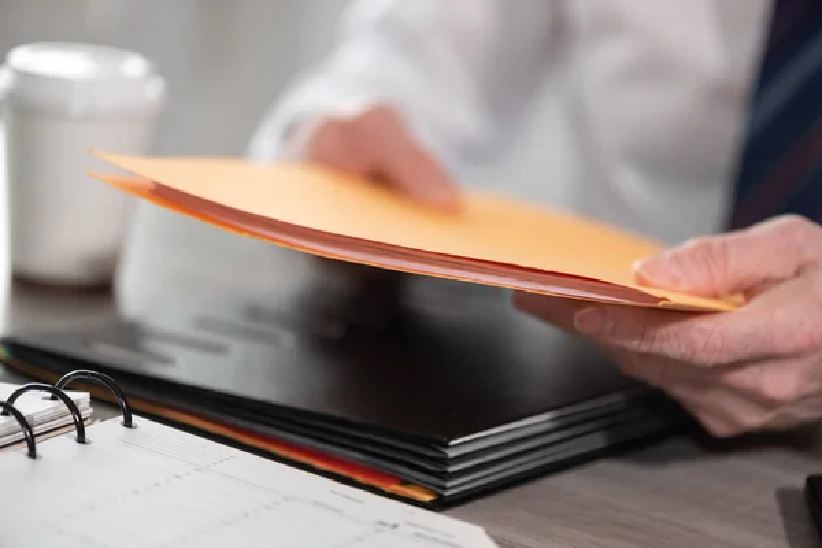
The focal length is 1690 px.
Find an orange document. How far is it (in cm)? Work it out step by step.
Position in the image: (404, 229)
Endpoints: (92, 174), (733, 300)
Size in the image = √((733 − 92)² + (300 − 174)²) = 653 px
Physical size ≈ 28.5 cm
Depth = focal length × physical size ÷ size in the image = 1690 × 28.5 ÷ 653 = 73.8 cm
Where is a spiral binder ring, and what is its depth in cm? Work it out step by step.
Position in the image: (103, 382)
Endpoints: (66, 373), (130, 407)
Size in the image = √((130 − 66)² + (407 − 373)²) = 72 px
Physical size ≈ 2.7 cm
Depth = focal length × physical size ÷ size in the image = 1690 × 2.7 ÷ 72 = 63.4 cm
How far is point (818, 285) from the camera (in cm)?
73.4
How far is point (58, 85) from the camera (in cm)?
89.6
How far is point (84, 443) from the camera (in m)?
0.603
